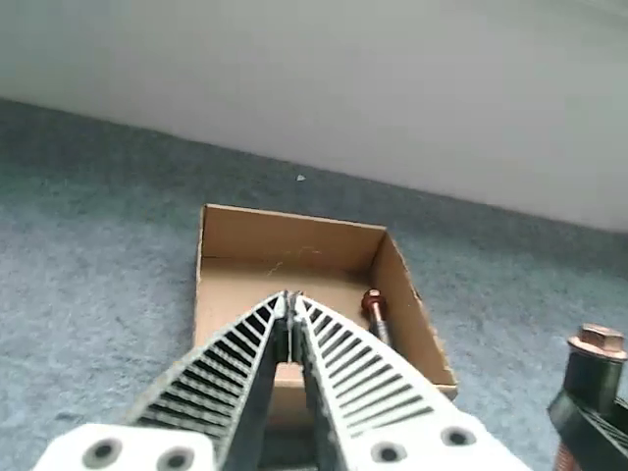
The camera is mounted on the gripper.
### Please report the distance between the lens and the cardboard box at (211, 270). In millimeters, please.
Its depth is about 342 millimeters.

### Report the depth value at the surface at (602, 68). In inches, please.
It's about 18.0 inches away.

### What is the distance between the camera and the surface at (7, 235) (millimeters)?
I'd estimate 320 millimeters.

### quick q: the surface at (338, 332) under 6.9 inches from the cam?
Yes

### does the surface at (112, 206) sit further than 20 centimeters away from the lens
Yes

